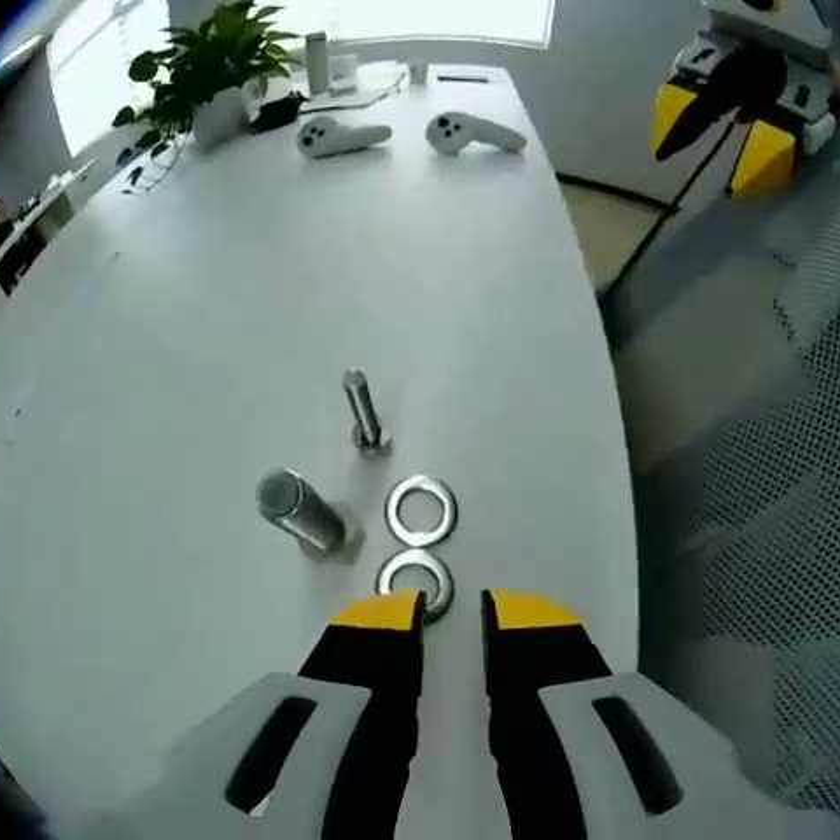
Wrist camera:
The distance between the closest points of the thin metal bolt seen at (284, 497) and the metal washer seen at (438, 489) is 0.8 inches.
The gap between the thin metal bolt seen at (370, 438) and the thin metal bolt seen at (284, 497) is 1.5 inches.
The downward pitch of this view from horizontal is 61°.
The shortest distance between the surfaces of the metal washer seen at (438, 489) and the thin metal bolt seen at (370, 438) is 0.8 inches.
